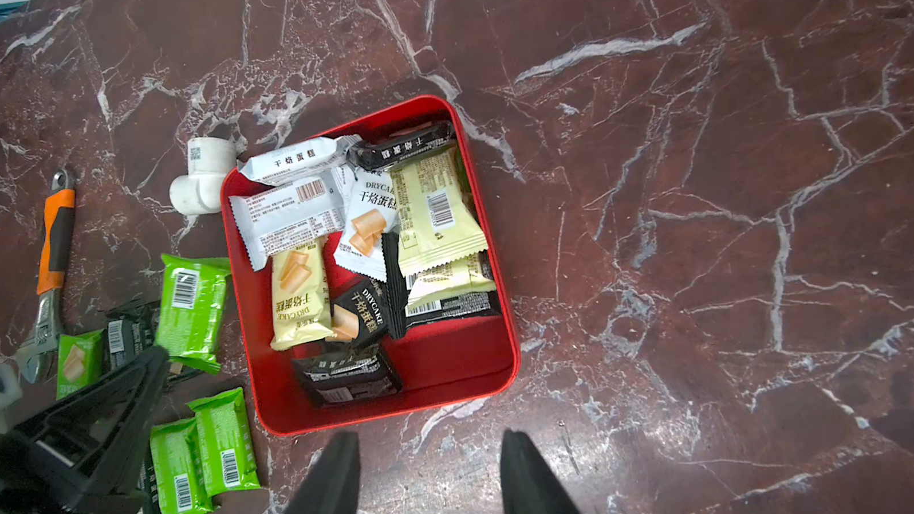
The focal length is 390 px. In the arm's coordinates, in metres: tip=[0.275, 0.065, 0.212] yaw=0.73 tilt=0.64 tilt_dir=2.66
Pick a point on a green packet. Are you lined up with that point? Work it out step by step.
Green packet: pixel (225, 442)
Spot straight below the gripper: (497, 340)
Gap right in the picture ≈ -0.227 m
Gap up in the picture ≈ -0.086 m
Picture right, in the arm's axes = (cos(yaw), sin(yaw)) = (cos(0.73), sin(0.73)) = (0.745, 0.667)
Picture up, in the arm's axes = (-sin(yaw), cos(yaw)) = (-0.667, 0.745)
Move = gap right × picture right + gap up × picture up = -0.227 × (0.745, 0.667) + (-0.086) × (-0.667, 0.745) = (-0.112, -0.215) m
Target = tip + move = (0.275, 0.065) + (-0.112, -0.215) = (0.163, -0.150) m
Length of the move = √((-0.112)² + (-0.215)²) = 0.242 m
Lined up (within 0.02 m)? 0.242 ≥ 0.02, so no
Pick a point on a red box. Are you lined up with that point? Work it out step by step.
Red box: pixel (454, 358)
Spot straight below the gripper: (497, 340)
Gap right in the picture ≈ -0.032 m
Gap up in the picture ≈ -0.013 m
Picture right, in the arm's axes = (cos(yaw), sin(yaw)) = (cos(0.73), sin(0.73)) = (0.745, 0.667)
Picture up, in the arm's axes = (-sin(yaw), cos(yaw)) = (-0.667, 0.745)
Move = gap right × picture right + gap up × picture up = -0.032 × (0.745, 0.667) + (-0.013) × (-0.667, 0.745) = (-0.015, -0.031) m
Target = tip + move = (0.275, 0.065) + (-0.015, -0.031) = (0.260, 0.034) m
Length of the move = √((-0.015)² + (-0.031)²) = 0.034 m
Lined up (within 0.02 m)? 0.034 ≥ 0.02, so no
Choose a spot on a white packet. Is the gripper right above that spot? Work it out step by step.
White packet: pixel (370, 213)
Spot straight below the gripper: (497, 340)
Gap right in the picture ≈ -0.087 m
Gap up in the picture ≈ 0.086 m
Picture right, in the arm's axes = (cos(yaw), sin(yaw)) = (cos(0.73), sin(0.73)) = (0.745, 0.667)
Picture up, in the arm's axes = (-sin(yaw), cos(yaw)) = (-0.667, 0.745)
Move = gap right × picture right + gap up × picture up = -0.087 × (0.745, 0.667) + 0.086 × (-0.667, 0.745) = (-0.122, 0.006) m
Target = tip + move = (0.275, 0.065) + (-0.122, 0.006) = (0.153, 0.071) m
Length of the move = √((-0.122)² + 0.006²) = 0.122 m
Lined up (within 0.02 m)? 0.122 ≥ 0.02, so no
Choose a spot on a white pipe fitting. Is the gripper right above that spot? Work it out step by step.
White pipe fitting: pixel (213, 158)
Spot straight below the gripper: (497, 340)
Gap right in the picture ≈ -0.230 m
Gap up in the picture ≈ 0.136 m
Picture right, in the arm's axes = (cos(yaw), sin(yaw)) = (cos(0.73), sin(0.73)) = (0.745, 0.667)
Picture up, in the arm's axes = (-sin(yaw), cos(yaw)) = (-0.667, 0.745)
Move = gap right × picture right + gap up × picture up = -0.230 × (0.745, 0.667) + 0.136 × (-0.667, 0.745) = (-0.262, -0.052) m
Target = tip + move = (0.275, 0.065) + (-0.262, -0.052) = (0.013, 0.013) m
Length of the move = √((-0.262)² + (-0.052)²) = 0.267 m
Lined up (within 0.02 m)? 0.267 ≥ 0.02, so no
